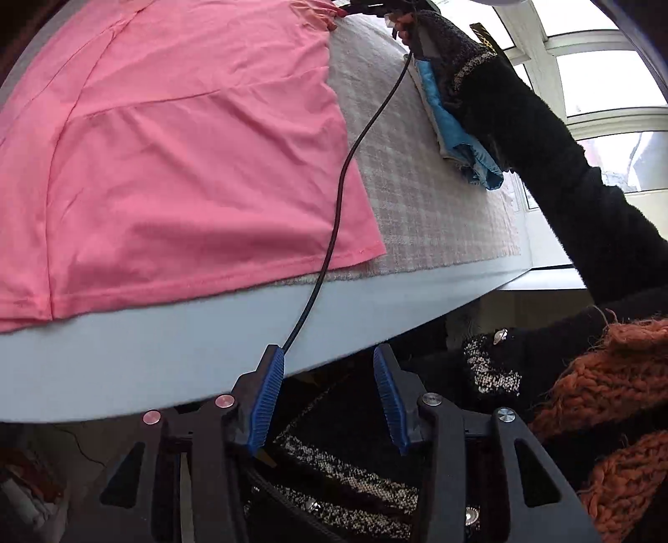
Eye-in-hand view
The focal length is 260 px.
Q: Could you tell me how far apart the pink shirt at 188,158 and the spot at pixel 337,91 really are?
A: about 18.2 centimetres
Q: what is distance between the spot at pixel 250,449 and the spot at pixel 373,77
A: about 40.3 centimetres
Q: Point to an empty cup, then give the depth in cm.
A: not in frame
